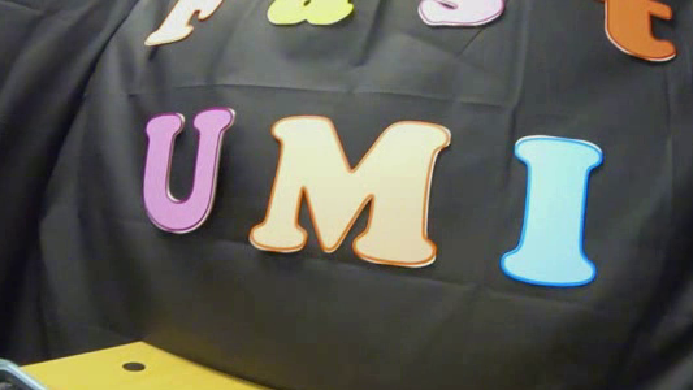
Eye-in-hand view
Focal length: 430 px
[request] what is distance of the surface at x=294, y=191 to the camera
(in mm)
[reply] Roughly 845 mm.
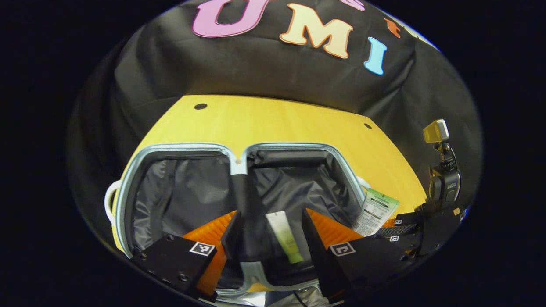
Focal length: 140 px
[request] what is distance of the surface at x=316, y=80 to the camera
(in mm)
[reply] Roughly 536 mm.
